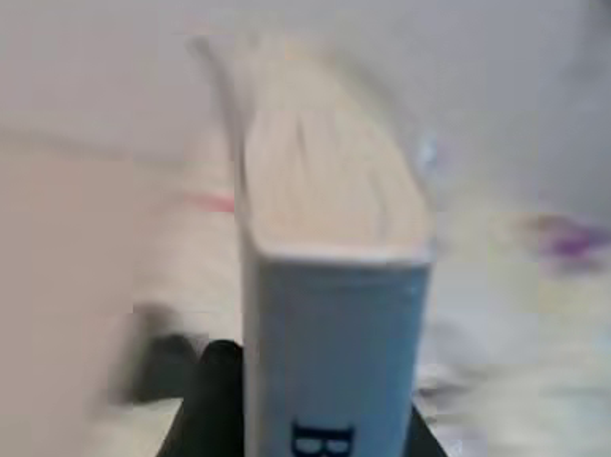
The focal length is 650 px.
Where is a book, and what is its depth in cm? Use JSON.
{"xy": [334, 212], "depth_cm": 5.7}
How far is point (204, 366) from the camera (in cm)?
8.6
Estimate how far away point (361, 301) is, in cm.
5.3
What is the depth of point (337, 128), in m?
0.07
